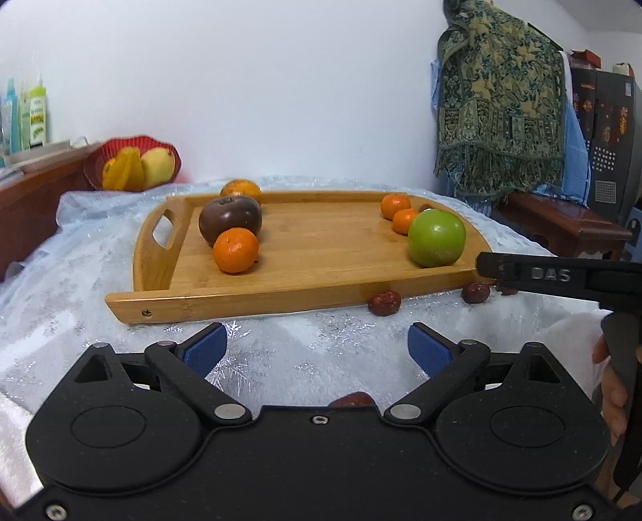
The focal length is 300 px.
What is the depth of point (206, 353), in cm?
11.3
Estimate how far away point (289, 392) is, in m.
0.168
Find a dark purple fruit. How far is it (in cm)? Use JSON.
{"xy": [221, 214], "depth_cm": 28.1}
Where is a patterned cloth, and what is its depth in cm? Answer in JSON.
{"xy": [502, 111], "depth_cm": 72.2}
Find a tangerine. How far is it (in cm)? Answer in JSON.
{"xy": [235, 250], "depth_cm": 24.7}
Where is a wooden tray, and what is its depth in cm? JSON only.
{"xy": [328, 250], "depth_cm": 31.4}
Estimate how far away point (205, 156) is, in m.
0.701
